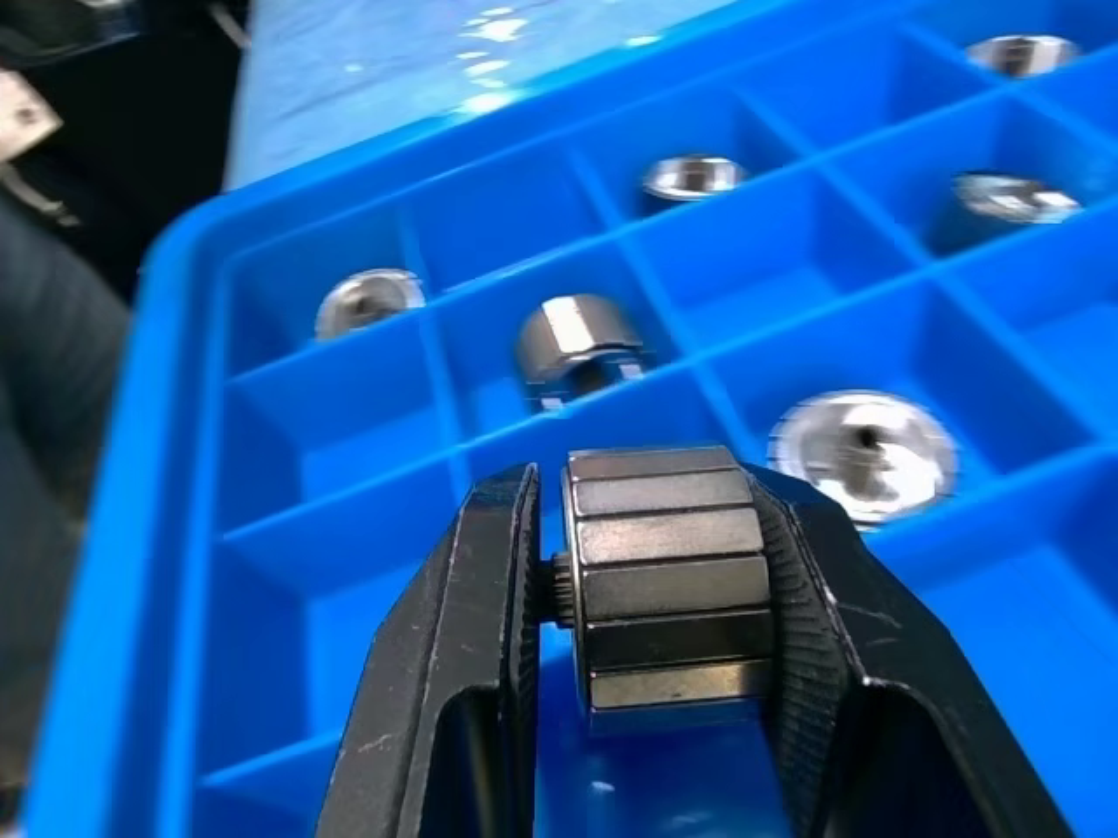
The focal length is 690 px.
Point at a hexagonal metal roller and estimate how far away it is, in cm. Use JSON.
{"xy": [675, 576], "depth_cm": 7.9}
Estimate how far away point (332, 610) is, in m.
0.148
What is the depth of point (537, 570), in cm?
8.1
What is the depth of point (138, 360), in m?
0.156
